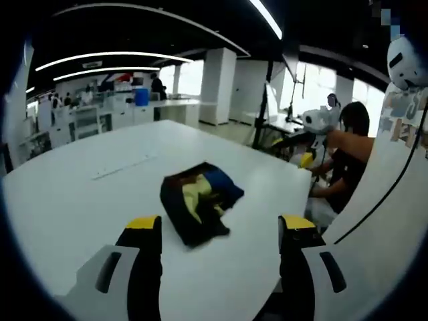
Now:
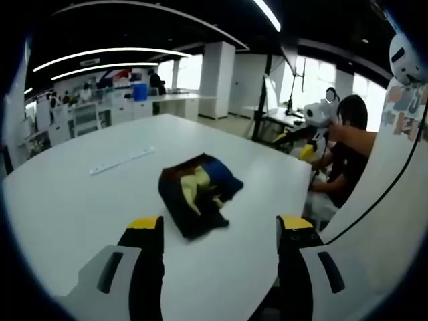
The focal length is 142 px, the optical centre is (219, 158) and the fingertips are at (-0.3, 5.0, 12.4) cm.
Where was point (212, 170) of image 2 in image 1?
[214, 179]
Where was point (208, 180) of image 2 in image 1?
[210, 189]
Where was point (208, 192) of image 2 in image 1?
[209, 200]
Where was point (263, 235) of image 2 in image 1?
[264, 241]
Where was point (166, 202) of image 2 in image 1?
[168, 210]
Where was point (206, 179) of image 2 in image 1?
[207, 188]
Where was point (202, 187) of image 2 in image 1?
[204, 196]
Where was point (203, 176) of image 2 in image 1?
[205, 185]
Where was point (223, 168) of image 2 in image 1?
[224, 176]
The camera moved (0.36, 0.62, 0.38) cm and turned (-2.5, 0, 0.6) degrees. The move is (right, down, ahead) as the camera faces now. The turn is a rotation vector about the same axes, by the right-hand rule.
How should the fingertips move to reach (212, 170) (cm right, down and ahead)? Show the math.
Match in image 1: (214, 179)
Lens distortion: small
Without the rotation = (214, 179) rotated by (2.5, 0, -0.6) degrees = (214, 173)
Parallax in y = 173 - 170 = 3 px, too small to triangulate
Depth ≈ 33.8 cm
Right of the camera ≈ -1.5 cm
Down from the camera ≈ 3.0 cm
From the fingertips = (right, down, depth) - fingertips = (-1.5, 3.0, 33.8) - (-0.3, 5.0, 12.4) = (-1.2, -2.0, 21.4) cm
Between the fingers? no
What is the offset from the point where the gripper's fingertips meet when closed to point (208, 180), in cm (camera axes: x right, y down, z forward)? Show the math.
Match in image 1: (210, 189)
Lens distortion: small
Without the rotation = (210, 189) rotated by (2.5, 0, -0.6) degrees = (210, 183)
Parallax in y = 183 - 180 = 3 px, too small to triangulate
Depth ≈ 31.8 cm
Right of the camera ≈ -2.4 cm
Down from the camera ≈ 5.1 cm
From the fingertips = (right, down, depth) - fingertips = (-2.4, 5.1, 31.8) - (-0.3, 5.0, 12.4) = (-2.1, 0.1, 19.4) cm
Between the fingers? no
